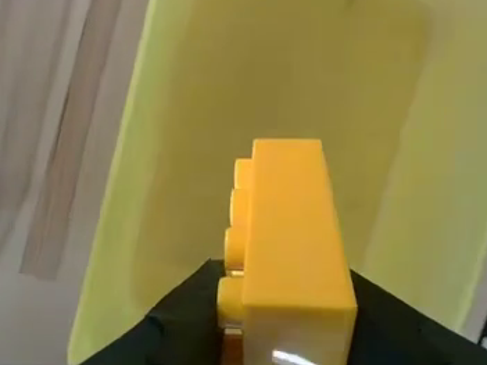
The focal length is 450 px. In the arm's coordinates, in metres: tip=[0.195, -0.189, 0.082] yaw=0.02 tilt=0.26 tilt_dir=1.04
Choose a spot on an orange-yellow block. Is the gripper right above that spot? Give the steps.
Orange-yellow block: pixel (290, 257)
Going straight down, the gripper lands at: (277, 283)
Offset right in the picture: about -0.002 m
Offset up in the picture: about 0.011 m
Picture right, in the arm's axes = (cos(yaw), sin(yaw)) = (cos(0.02), sin(0.02)) = (1.000, 0.020)
Picture up, in the arm's axes = (-sin(yaw), cos(yaw)) = (-0.020, 1.000)
Move = offset right * picture right + offset up * picture up = -0.002 * (1.000, 0.020) + 0.011 * (-0.020, 1.000) = (-0.002, 0.011) m
Target = tip + move = (0.195, -0.189) + (-0.002, 0.011) = (0.193, -0.178) m
Distance to move = sqrt((-0.002)^2 + 0.011^2) = 0.011 m
Lined up (within 0.02 m)? 0.011 < 0.02, so yes
